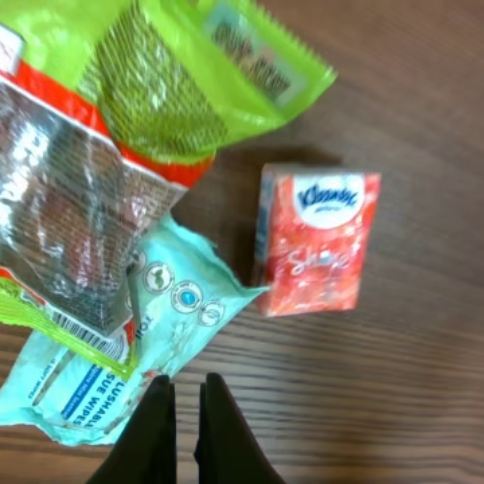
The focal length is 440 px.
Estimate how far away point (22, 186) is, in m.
0.15
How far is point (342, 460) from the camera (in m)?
0.33
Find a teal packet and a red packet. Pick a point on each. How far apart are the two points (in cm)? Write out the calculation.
Teal packet: pixel (62, 395), depth ≈ 19.1 cm
Red packet: pixel (316, 210), depth ≈ 19.8 cm
Gap in the image plane ≈ 14.0 cm
Depth gap = 19.8 - 19.1 = 0.7 cm
Total distance = sqrt(gap in the image plane^2 + depth gap^2) = sqrt(14.0^2 + 0.7^2) = 14.0 cm
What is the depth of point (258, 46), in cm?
14.5
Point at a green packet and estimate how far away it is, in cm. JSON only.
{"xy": [196, 75], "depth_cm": 14.6}
